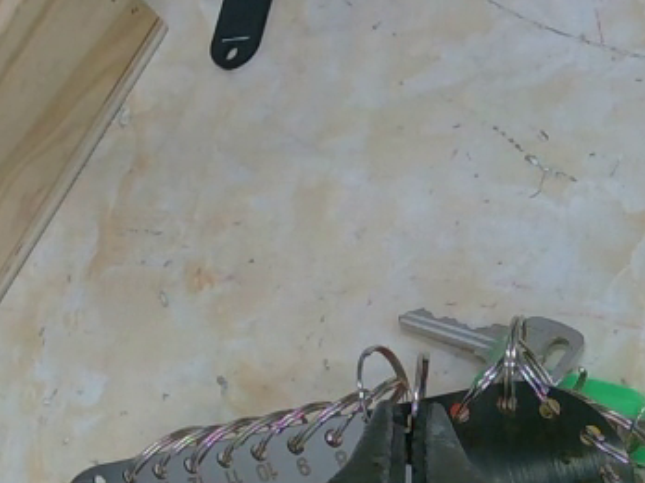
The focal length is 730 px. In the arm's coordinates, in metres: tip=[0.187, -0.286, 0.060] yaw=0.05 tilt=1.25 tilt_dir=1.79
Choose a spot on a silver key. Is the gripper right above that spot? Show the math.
Silver key: pixel (486, 334)
Spot straight below the gripper: (495, 456)
Error right in the picture ≈ 0.000 m
Error up in the picture ≈ 0.033 m
Picture right, in the arm's axes = (cos(yaw), sin(yaw)) = (cos(0.05), sin(0.05)) = (0.999, 0.050)
Picture up, in the arm's axes = (-sin(yaw), cos(yaw)) = (-0.050, 0.999)
Move = error right × picture right + error up × picture up = 0.000 × (0.999, 0.050) + 0.033 × (-0.050, 0.999) = (-0.002, 0.033) m
Target = tip + move = (0.187, -0.286) + (-0.002, 0.033) = (0.185, -0.253) m
Length of the move = √((-0.002)² + 0.033²) = 0.033 m
Lined up (within 0.02 m)? 0.033 ≥ 0.02, so no
